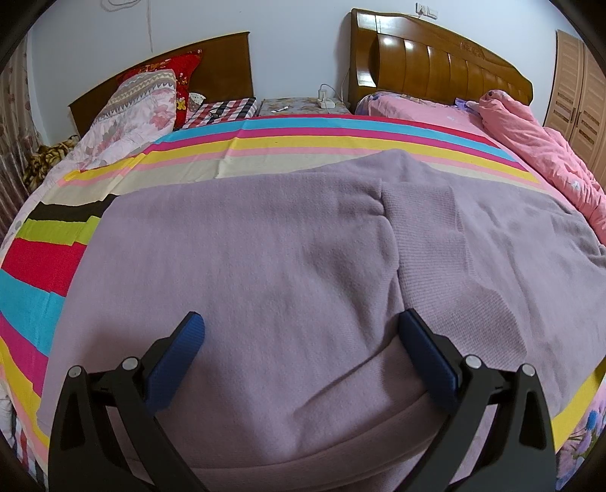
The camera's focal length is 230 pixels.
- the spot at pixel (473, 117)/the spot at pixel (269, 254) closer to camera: The spot at pixel (269, 254).
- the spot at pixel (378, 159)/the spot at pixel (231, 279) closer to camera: The spot at pixel (231, 279).
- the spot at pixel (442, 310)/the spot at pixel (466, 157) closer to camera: The spot at pixel (442, 310).
